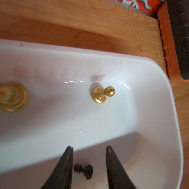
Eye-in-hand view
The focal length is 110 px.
1. The gripper should point straight at the small black pawn located at 84,172. How far must it move in each in-plane direction? Reply in plain English.
You'd go 6 mm left and 61 mm down.
2. How far ahead, along the approach direction, is the small black pawn located at 84,172 from the gripper fingers? Reply in plain English.
It's 16 mm.
